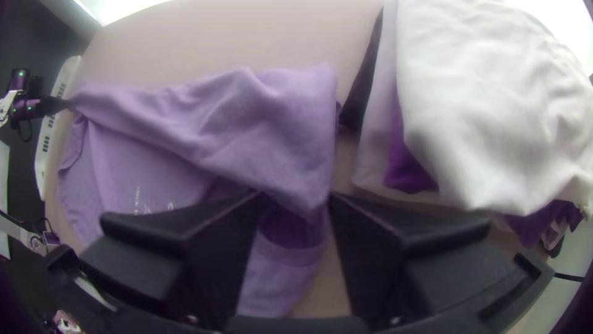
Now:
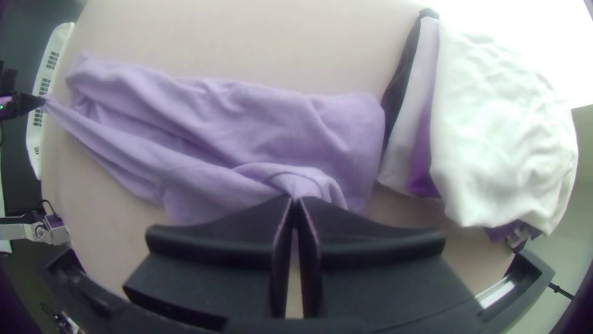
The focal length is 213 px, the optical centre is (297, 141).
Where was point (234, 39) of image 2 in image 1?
[204, 55]
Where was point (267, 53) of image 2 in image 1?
[232, 62]
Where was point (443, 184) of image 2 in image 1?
[426, 149]
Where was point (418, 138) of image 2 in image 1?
[394, 114]
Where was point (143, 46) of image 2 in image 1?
[132, 71]
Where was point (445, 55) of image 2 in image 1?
[403, 8]
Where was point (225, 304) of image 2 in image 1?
on the gripper
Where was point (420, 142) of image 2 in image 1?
[395, 117]
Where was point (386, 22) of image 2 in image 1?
[354, 14]
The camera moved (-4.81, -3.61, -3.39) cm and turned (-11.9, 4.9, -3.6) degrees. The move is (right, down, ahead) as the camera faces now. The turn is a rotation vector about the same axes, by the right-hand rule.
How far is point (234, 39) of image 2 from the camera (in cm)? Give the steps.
Match in image 1: (204, 55)
Lens distortion: too large to triangulate
Depth by eye: about 22.3 cm
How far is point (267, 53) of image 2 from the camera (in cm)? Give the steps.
Match in image 1: (232, 62)
Lens distortion: too large to triangulate
Depth by eye: about 21.8 cm
